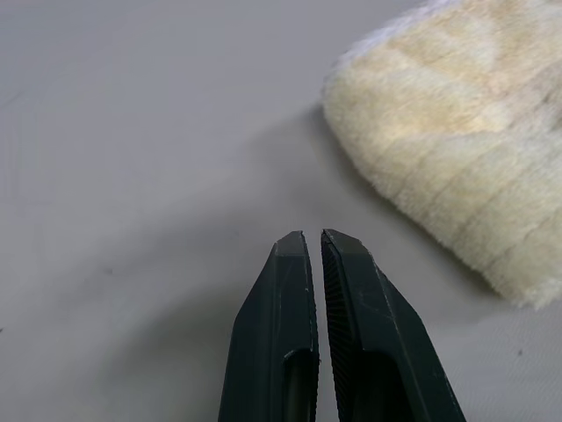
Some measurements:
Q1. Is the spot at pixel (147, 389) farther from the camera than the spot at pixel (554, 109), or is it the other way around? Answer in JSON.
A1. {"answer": "spot at pixel (554, 109)"}

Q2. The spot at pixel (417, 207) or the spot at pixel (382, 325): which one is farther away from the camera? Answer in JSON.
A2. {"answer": "spot at pixel (417, 207)"}

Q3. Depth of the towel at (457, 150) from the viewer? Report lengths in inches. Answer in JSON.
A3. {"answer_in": 4.5}

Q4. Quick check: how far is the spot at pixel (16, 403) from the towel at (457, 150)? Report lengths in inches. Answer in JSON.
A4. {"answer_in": 6.6}

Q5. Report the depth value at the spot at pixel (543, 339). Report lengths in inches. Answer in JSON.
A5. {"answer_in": 4.0}

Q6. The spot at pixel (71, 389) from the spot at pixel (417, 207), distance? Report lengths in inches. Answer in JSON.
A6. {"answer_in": 5.1}

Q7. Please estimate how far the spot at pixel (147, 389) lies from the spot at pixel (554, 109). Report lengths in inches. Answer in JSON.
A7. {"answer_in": 6.9}

